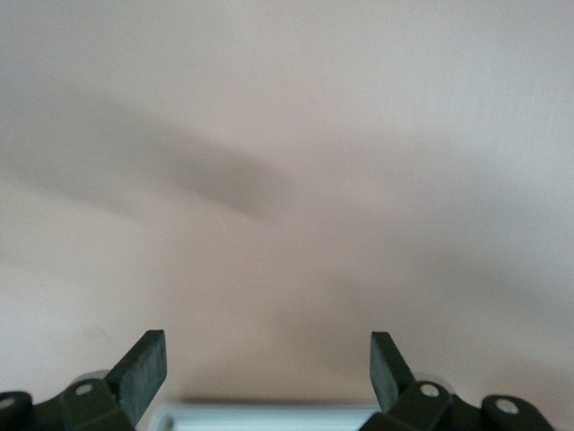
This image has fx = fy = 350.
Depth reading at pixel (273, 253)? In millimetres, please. Approximately 285 millimetres.
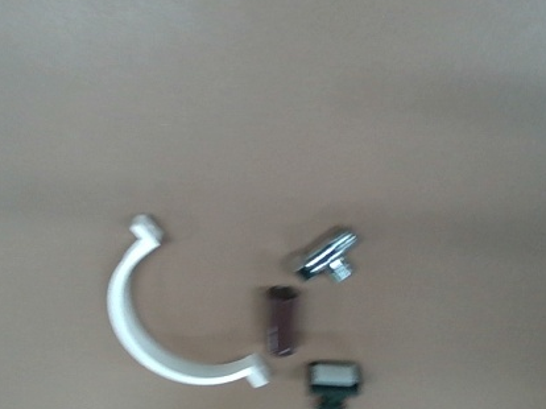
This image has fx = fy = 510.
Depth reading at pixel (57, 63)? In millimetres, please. Approximately 425 millimetres.
